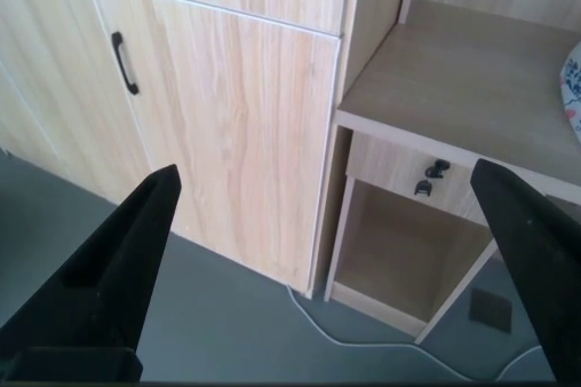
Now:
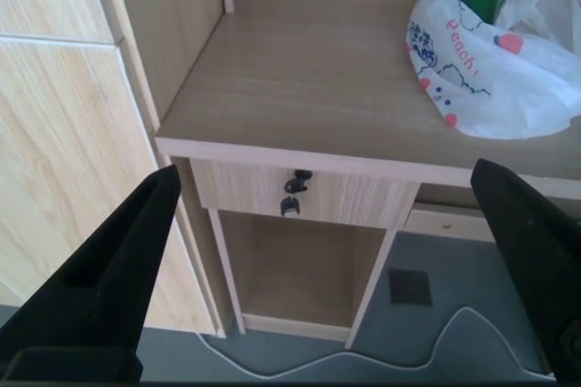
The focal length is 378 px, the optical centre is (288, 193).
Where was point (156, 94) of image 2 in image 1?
[346, 78]
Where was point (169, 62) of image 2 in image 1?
[359, 56]
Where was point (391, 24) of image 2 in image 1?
[547, 58]
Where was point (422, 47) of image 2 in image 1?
[575, 83]
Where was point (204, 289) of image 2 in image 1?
[315, 246]
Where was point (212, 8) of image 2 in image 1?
[390, 18]
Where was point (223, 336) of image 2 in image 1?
[309, 297]
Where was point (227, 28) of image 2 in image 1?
[397, 36]
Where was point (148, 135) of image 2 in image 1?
[331, 107]
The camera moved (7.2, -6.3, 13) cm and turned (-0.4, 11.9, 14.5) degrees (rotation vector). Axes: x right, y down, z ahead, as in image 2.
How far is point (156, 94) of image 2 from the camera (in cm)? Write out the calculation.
Match in image 1: (346, 78)
Lens distortion: small
Corrected for the turn = (346, 78) rotated by (0.4, -11.9, -14.5) degrees = (237, 74)
Parallax in x = 237 - 156 = 81 px
Pixels from centre = 237 - 288 = -51 px
Depth = (focal length * move right - pixels from centre * move ahead) / parallax = (378 * 7.2 - (-51) * 13) / 81 = (2721.6 - (-663)) / 81 = 3384.6 / 81 = 41.8 cm
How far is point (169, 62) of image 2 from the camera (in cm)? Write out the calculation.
Match in image 1: (359, 56)
Lens distortion: small
Corrected for the turn = (359, 56) rotated by (0.4, -11.9, -14.5) degrees = (244, 51)
Parallax in x = 244 - 169 = 75 px
Pixels from centre = 244 - 288 = -44 px
Depth = (focal length * move right - pixels from centre * move ahead) / parallax = (378 * 7.2 - (-44) * 13) / 75 = (2721.6 - (-572)) / 75 = 3293.6 / 75 = 43.9 cm
